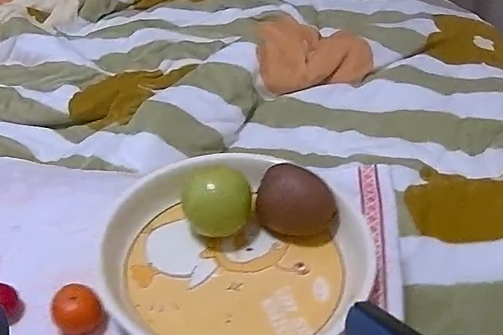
- Given that the pink-and-white cloth at (x=15, y=225) won't move, must the cream plate at (x=355, y=269) go left or right to reach it?
A. right B. left
- B
- Determine if the brown kiwi sits right or left of the green apple in the picture.
A. right B. left
- A
- To bring the green apple over to the cream plate at (x=355, y=269), does the robot need to move it down or up in the image?
A. up B. down
- B
- Does the green apple measure under 4 inches across?
A. No B. Yes
- B
- The brown kiwi doesn't move. Which direction in the frame, up or down, does the cream plate at (x=355, y=269) have to travel to reach it?
A. down B. up
- B
